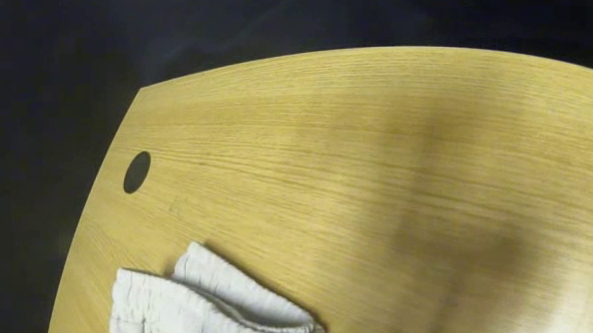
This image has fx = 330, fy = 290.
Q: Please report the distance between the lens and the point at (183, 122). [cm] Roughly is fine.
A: roughly 34 cm
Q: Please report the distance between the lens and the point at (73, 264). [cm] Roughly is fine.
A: roughly 36 cm
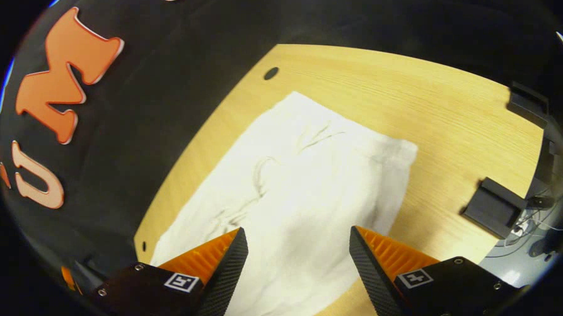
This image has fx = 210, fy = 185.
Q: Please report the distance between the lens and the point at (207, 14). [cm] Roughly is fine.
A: roughly 41 cm
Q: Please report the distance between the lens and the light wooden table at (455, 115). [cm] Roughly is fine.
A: roughly 20 cm
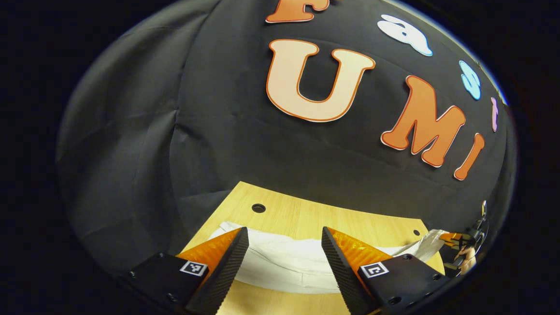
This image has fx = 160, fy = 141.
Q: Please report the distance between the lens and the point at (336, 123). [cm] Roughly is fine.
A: roughly 46 cm
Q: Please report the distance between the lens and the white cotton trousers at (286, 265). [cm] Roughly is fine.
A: roughly 35 cm
